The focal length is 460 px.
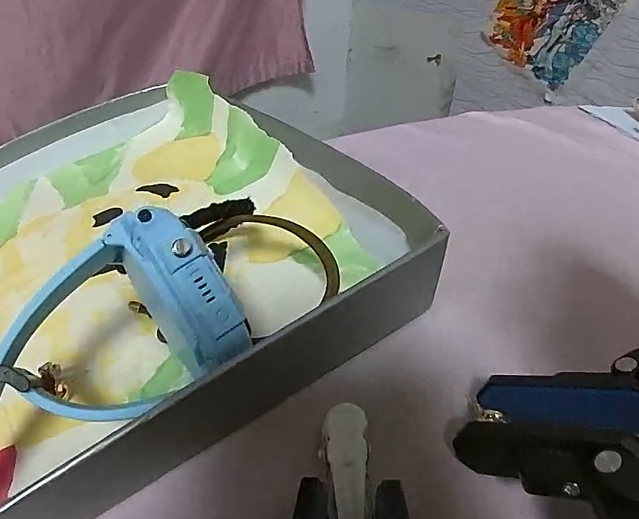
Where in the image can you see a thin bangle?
[320,253]

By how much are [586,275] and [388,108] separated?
1.296 metres

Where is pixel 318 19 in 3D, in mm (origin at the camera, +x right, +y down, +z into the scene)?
(-14, -760, 1307)

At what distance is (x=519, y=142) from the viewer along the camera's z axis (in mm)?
315

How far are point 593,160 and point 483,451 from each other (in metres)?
0.290

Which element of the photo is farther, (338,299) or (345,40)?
(345,40)

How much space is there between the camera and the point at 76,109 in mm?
1053

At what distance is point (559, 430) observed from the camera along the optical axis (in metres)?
0.102

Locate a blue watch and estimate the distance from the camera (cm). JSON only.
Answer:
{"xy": [185, 291], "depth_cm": 11.1}

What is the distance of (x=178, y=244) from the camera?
0.112m

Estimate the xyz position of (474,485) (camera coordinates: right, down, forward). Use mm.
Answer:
(46, 65, 119)

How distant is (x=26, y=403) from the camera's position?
0.432ft

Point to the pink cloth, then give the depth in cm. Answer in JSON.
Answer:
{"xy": [507, 216], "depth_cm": 23.3}

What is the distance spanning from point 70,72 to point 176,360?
1.150 metres

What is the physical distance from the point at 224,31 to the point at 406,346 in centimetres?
123.7

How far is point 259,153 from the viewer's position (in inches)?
9.45

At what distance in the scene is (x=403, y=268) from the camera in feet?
0.452

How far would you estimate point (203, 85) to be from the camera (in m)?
0.270

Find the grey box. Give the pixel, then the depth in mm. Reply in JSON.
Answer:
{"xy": [207, 426], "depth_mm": 117}

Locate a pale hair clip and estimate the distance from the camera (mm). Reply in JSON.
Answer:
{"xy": [348, 486], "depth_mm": 114}

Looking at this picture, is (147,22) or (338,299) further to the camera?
(147,22)

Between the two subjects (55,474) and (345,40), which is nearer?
(55,474)
